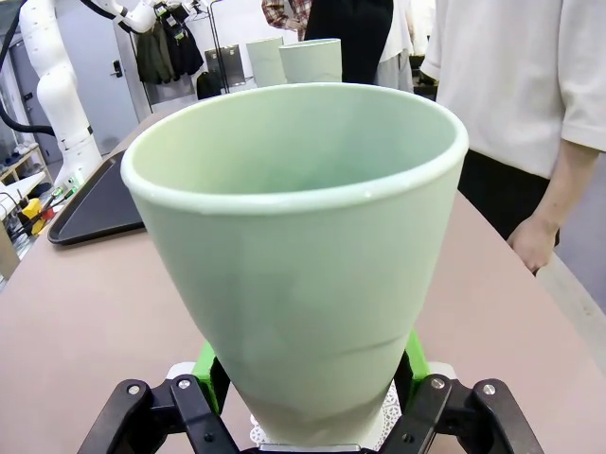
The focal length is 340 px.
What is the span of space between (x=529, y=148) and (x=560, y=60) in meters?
0.150

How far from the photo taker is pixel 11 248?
60.4 cm

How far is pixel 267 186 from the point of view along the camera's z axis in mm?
118

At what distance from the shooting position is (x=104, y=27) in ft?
10.038

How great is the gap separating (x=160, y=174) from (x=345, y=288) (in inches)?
2.29

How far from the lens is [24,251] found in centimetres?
70.1

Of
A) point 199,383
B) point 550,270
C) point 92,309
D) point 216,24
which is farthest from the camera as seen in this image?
point 216,24

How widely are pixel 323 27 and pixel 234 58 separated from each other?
257.7 centimetres

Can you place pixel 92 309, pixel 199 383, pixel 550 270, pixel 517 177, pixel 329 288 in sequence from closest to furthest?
pixel 329 288 → pixel 199 383 → pixel 92 309 → pixel 517 177 → pixel 550 270

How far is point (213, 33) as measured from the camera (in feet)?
11.332

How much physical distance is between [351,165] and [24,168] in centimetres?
378.0

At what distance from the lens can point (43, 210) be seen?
76.8 cm

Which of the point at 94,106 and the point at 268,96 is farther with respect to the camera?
the point at 94,106

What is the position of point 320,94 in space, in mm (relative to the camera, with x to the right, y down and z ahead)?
(5, -46, 105)

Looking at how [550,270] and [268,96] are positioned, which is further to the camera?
[550,270]

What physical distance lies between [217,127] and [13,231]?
3.393ft

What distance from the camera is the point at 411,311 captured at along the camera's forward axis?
8.0cm

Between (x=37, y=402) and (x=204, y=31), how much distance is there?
424.3 cm

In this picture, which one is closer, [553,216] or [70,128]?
[553,216]

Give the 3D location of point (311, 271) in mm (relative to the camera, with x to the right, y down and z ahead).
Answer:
(1, 6, 57)

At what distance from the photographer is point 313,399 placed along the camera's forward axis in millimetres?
90

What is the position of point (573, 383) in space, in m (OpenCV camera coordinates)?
(0.174, 0.096, 0.157)

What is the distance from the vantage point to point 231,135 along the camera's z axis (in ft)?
0.349
